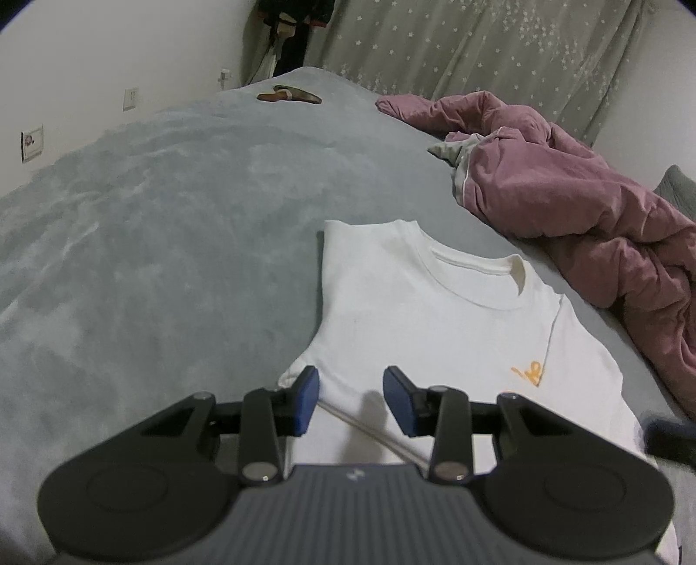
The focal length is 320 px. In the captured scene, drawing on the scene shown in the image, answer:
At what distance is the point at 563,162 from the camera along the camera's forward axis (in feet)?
1.400

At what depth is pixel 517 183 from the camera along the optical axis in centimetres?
42.5

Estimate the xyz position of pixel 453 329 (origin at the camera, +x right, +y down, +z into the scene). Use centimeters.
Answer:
(7.2, 2.4, 23.2)

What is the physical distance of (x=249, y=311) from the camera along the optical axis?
7.10 inches

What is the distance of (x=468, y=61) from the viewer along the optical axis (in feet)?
5.597

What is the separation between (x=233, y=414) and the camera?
89 millimetres

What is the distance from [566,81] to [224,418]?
2878 millimetres

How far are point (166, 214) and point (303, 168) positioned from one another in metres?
0.186

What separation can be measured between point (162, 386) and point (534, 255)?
49.0 cm

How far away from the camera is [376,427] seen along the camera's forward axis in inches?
6.02

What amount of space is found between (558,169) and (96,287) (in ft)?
1.941

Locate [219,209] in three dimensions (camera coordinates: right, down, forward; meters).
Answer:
(-0.108, -0.069, 0.232)

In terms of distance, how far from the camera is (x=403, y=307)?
0.227 meters

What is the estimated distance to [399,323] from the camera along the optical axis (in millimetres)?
214

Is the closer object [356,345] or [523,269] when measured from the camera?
[356,345]

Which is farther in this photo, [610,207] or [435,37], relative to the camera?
[435,37]

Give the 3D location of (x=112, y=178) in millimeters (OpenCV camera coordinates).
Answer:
(-205, -101, 202)

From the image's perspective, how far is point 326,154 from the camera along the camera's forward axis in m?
0.414

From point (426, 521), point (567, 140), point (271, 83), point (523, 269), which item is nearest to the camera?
point (426, 521)

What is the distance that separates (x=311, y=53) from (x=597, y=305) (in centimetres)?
233.7

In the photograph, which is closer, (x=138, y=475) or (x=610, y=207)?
(x=138, y=475)

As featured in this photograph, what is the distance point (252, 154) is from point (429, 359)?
28.6 cm

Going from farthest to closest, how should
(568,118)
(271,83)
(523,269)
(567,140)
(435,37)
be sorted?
(568,118), (435,37), (271,83), (567,140), (523,269)
